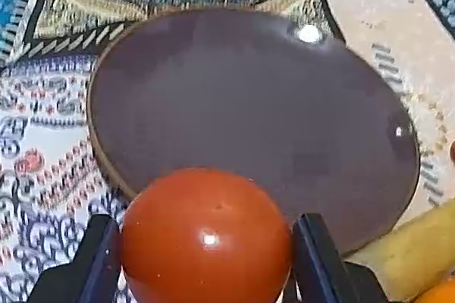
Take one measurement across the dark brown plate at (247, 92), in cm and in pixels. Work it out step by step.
Physical span ≈ 19.6 cm
Opposite edges: (92, 77), (418, 162)
Span in the image = √((418 - 92)² + (162 - 77)²) = 337 px
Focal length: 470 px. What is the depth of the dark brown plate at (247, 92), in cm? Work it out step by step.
Distance from the camera = focal length · physical span / span in the image = 470 · 19.6 / 337 = 27.3 cm
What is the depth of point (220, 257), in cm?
10.4
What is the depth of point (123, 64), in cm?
27.5
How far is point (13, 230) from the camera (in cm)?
20.9
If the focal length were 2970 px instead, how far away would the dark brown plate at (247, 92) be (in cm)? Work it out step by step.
Distance from the camera = focal length · physical span / span in the image = 2970 · 19.6 / 337 = 172.7 cm
